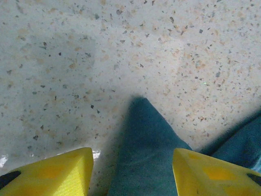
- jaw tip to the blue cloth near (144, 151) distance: 1.3 cm
